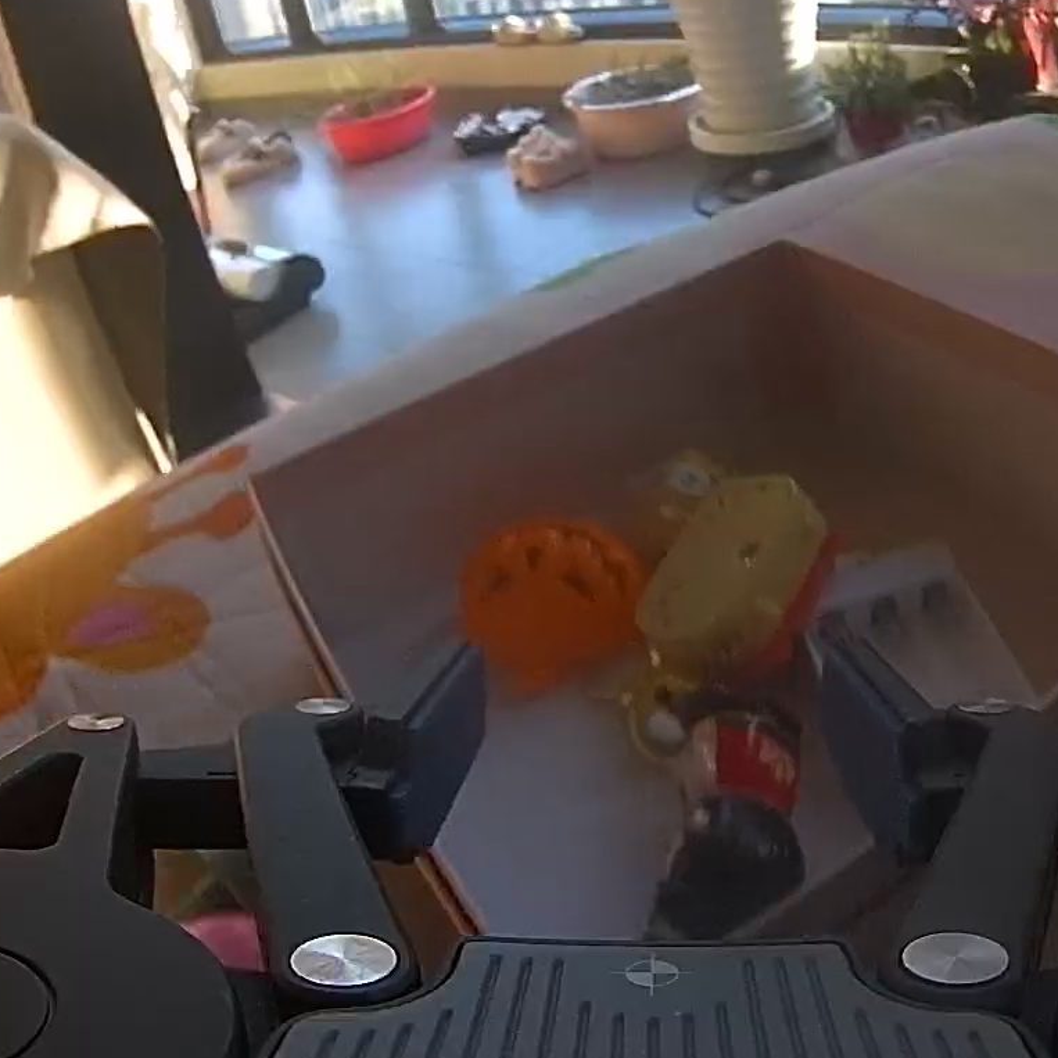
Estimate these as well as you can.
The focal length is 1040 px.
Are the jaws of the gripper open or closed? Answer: Open
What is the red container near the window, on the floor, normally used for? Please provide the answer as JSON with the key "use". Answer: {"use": "growing plants"}
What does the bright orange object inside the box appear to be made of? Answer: Plastic
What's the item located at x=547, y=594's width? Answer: around 2.1 inches
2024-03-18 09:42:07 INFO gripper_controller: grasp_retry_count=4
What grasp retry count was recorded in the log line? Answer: The recorded grasp retry count was 4.
